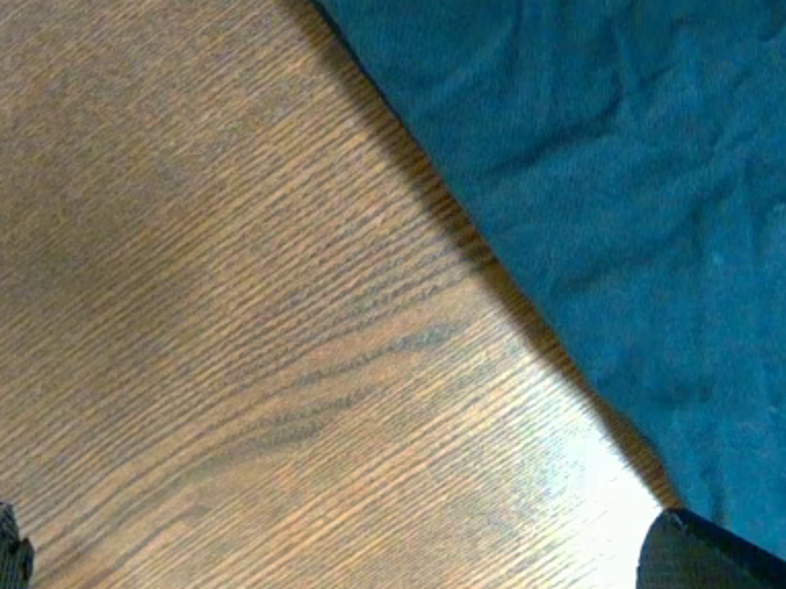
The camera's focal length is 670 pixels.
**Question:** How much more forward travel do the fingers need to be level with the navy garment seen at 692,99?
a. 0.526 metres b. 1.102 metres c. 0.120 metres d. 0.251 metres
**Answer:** c

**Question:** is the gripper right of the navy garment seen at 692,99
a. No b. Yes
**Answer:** a

